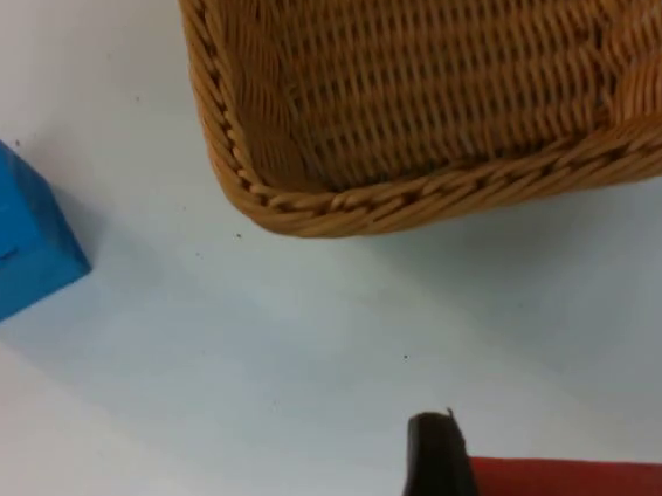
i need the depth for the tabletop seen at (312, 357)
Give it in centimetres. about 28.9 centimetres
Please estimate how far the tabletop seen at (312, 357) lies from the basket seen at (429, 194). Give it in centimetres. about 9.1 centimetres
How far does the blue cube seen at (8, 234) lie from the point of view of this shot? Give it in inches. about 10.0 inches
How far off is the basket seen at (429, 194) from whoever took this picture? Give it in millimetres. about 236 millimetres
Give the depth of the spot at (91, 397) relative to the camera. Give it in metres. about 0.286 metres
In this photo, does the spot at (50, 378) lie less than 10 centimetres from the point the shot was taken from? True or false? false
